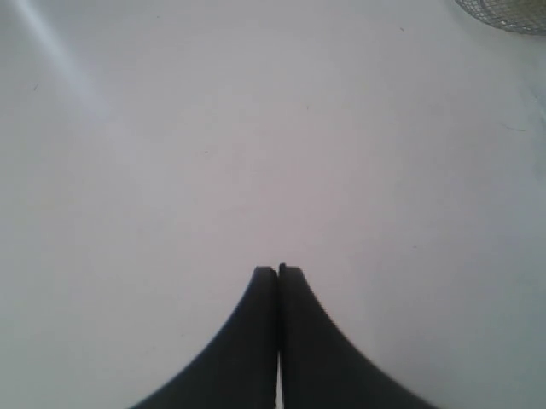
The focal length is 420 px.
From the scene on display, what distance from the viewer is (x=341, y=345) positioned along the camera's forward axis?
7.8 cm

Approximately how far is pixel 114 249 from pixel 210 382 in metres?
0.23

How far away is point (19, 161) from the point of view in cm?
35.8

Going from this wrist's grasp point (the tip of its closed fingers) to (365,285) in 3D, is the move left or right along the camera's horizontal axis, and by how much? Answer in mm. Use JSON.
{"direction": "right", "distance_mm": 49}

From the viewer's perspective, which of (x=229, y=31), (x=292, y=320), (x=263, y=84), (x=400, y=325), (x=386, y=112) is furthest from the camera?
(x=229, y=31)

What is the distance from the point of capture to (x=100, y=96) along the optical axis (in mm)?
399

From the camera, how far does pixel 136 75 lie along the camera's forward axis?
41.1 centimetres

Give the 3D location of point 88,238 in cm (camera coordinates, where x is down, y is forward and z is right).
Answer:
(3.6, 28.7, -12.4)

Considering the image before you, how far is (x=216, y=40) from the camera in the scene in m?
0.42

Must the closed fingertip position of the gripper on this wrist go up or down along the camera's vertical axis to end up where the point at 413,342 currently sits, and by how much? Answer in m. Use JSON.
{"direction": "down", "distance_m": 0.043}

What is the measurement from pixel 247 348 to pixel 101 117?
0.35 metres

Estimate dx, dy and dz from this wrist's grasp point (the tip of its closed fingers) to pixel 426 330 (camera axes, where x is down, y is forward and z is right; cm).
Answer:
(3.8, 8.5, 7.3)

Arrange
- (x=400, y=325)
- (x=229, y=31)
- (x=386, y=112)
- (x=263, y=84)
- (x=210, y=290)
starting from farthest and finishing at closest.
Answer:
1. (x=229, y=31)
2. (x=263, y=84)
3. (x=386, y=112)
4. (x=210, y=290)
5. (x=400, y=325)

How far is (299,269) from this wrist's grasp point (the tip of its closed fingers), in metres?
0.12

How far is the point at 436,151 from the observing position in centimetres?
27.5

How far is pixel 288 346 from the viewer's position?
0.257 ft

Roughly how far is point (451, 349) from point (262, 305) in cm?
14.5

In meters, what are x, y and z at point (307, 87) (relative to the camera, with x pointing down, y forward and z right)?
(-0.081, 0.345, 0.029)

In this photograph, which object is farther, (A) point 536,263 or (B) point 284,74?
(B) point 284,74

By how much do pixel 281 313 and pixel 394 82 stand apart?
0.28m

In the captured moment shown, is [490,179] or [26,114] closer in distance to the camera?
[490,179]

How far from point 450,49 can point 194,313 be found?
27.9 centimetres

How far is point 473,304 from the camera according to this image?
0.684 feet

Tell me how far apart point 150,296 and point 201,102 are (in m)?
0.18

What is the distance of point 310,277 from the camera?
23.5cm

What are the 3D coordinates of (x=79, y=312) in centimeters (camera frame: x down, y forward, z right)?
(7.5, 25.1, -11.4)
